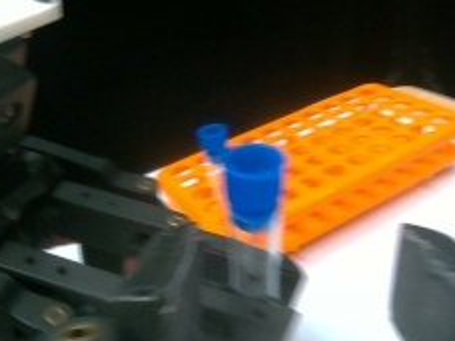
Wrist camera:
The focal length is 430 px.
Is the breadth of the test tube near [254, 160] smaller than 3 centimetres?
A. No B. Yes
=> B.
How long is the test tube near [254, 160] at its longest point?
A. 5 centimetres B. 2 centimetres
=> A.
